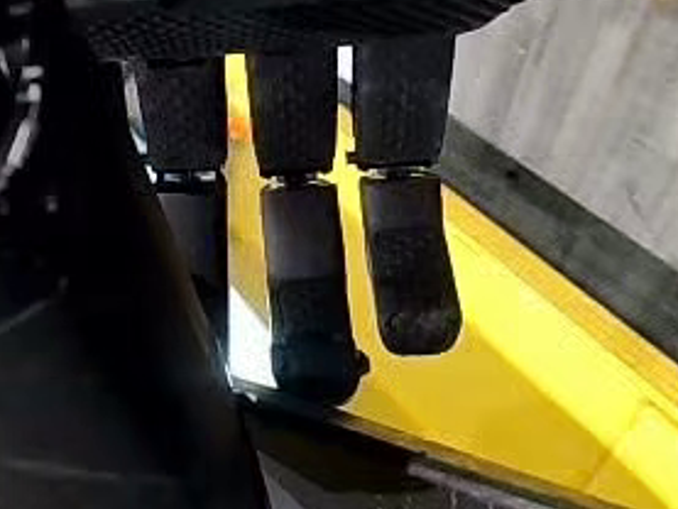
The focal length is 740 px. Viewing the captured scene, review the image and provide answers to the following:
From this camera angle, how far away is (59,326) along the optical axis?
0.062m

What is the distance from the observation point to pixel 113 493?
0.247 feet

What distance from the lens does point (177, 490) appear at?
0.265 feet

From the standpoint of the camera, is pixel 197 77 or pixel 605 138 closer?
pixel 197 77

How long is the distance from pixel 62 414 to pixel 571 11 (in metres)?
0.878

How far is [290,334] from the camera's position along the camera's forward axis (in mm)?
159

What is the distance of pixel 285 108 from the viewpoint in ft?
0.501

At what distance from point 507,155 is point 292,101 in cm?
86.0

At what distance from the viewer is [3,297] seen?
0.058m

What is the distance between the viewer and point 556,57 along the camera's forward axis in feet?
2.908

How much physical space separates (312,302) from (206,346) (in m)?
0.078

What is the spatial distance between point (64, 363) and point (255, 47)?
0.151 feet

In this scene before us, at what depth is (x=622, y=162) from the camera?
34.16 inches

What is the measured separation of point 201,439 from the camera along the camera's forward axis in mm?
82

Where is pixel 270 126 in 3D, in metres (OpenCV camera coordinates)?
(-0.015, -0.027, 0.156)

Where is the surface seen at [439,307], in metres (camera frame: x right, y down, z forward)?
(0.020, 0.011, 0.162)

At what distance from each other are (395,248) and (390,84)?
0.114ft

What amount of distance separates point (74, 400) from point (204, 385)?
0.018m

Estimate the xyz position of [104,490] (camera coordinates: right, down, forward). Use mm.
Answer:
(-25, 25, 74)
